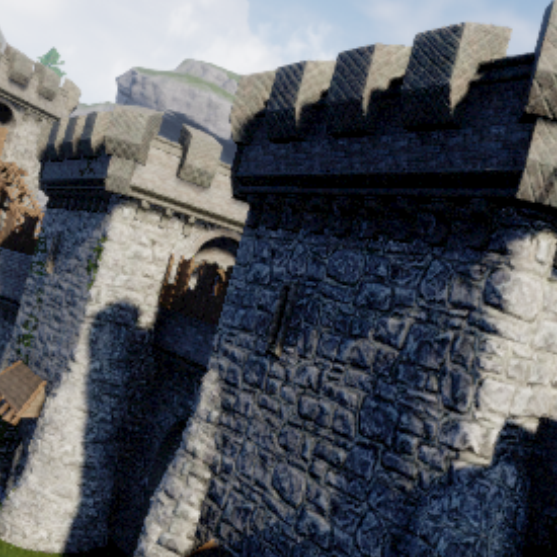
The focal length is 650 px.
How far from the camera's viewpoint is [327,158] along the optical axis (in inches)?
596

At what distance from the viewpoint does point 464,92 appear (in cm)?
1171

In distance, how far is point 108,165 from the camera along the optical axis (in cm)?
2761

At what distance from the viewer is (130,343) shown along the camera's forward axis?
2813 cm

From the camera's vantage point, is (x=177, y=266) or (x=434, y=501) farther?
(x=177, y=266)

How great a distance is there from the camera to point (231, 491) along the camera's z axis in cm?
1601

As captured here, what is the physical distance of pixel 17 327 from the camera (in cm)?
3475

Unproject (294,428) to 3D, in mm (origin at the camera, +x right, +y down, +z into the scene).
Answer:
(431, 3359, 14543)

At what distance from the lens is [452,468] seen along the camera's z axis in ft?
34.8

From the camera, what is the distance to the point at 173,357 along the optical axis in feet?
88.5

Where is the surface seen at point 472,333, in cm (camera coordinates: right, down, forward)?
(344, 95, 1095)

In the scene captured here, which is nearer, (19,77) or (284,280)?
(284,280)

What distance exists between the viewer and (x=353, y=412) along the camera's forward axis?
1305 centimetres

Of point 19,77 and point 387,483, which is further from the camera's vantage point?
point 19,77

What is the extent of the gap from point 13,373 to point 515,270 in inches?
1060

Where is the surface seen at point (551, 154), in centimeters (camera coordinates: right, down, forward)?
(442, -202, 997)

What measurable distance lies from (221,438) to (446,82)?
33.9 ft

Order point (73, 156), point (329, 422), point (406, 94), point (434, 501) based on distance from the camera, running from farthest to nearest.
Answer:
point (73, 156) > point (329, 422) > point (406, 94) > point (434, 501)

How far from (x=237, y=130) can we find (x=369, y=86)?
555cm

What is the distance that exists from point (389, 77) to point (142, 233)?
53.0 ft

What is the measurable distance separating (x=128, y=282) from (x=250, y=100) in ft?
38.9

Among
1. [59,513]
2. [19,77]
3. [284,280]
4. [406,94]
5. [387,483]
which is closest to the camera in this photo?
[387,483]

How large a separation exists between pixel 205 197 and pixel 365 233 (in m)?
15.8
